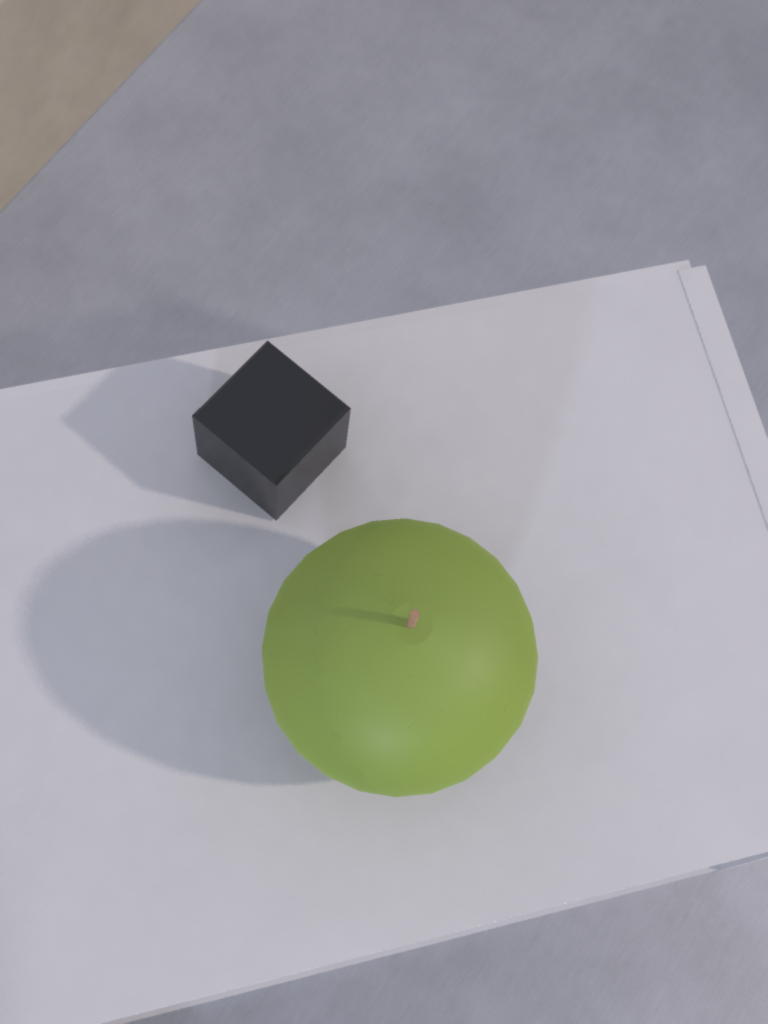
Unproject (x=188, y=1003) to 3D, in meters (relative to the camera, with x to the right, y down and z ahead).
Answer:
(-0.077, 0.193, 0.546)

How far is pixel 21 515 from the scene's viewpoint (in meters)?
0.45

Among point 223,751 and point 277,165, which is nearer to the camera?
point 223,751

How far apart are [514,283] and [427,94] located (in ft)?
0.37

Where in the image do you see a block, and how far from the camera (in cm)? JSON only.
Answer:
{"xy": [271, 429], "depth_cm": 42.4}

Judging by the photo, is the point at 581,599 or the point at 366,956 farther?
the point at 366,956

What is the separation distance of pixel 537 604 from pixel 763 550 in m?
0.08

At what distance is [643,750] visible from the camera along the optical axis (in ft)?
1.43

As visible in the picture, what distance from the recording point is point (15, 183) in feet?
3.33

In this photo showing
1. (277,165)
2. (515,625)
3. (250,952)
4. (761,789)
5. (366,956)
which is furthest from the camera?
(277,165)

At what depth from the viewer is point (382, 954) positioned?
1.828ft

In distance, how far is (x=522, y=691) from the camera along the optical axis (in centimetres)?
38.3

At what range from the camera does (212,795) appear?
42.1 centimetres

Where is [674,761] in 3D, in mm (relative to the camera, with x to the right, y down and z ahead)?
(91, 78, 435)

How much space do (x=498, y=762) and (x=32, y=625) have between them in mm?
151

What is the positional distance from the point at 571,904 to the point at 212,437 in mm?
265

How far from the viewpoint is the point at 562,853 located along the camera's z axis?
423 millimetres

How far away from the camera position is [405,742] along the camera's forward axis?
36.8 cm
